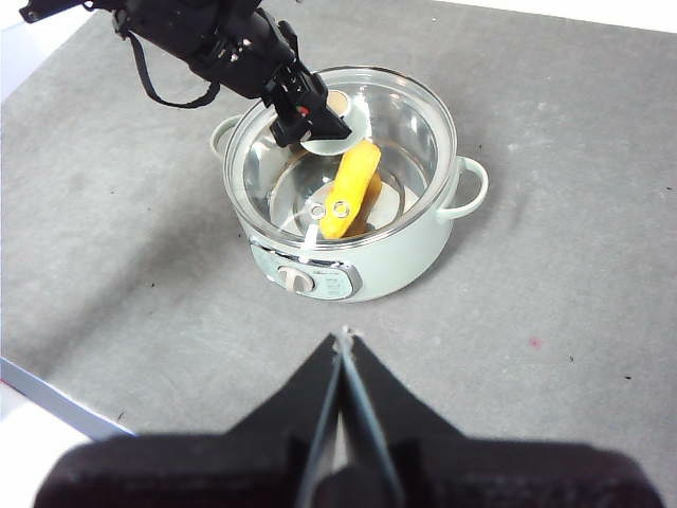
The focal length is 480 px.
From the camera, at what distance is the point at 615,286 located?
0.51 m

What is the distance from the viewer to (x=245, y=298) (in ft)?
1.87

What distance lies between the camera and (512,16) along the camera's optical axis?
75.1 centimetres

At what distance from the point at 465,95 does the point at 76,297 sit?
1.924 feet

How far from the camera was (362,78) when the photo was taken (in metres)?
0.51

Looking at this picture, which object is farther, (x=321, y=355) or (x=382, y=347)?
(x=382, y=347)

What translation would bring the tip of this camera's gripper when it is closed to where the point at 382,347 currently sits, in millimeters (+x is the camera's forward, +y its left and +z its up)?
(393, -37, -74)

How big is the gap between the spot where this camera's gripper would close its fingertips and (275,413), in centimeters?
4.0

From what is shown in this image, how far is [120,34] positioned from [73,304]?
0.39 m

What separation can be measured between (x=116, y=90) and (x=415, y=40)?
1.620 ft

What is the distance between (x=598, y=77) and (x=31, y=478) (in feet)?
2.77

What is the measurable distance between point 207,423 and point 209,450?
491mm

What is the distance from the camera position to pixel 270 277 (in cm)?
51.3

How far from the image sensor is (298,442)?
66mm

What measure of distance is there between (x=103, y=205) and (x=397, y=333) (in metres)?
0.45

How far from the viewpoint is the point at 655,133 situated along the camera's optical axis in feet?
1.98

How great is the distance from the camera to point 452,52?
73.0 centimetres

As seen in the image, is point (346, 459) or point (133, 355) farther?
point (133, 355)

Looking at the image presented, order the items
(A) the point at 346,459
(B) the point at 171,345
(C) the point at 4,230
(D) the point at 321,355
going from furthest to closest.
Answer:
1. (C) the point at 4,230
2. (B) the point at 171,345
3. (A) the point at 346,459
4. (D) the point at 321,355

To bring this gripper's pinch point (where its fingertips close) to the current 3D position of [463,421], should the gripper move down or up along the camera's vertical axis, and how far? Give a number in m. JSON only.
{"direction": "down", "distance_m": 0.136}

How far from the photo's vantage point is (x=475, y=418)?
1.536ft

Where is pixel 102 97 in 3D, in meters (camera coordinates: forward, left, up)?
(0.789, 0.403, 0.254)

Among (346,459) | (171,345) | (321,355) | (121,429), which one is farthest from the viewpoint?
(171,345)

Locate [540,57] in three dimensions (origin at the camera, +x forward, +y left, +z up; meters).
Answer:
(0.698, -0.281, 0.284)

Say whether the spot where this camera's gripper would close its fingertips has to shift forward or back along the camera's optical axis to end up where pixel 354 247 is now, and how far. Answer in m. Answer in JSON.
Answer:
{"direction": "forward", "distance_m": 0.306}

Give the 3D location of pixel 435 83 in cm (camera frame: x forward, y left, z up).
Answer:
(70.1, -12.9, 24.9)

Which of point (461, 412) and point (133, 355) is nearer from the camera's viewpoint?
point (461, 412)
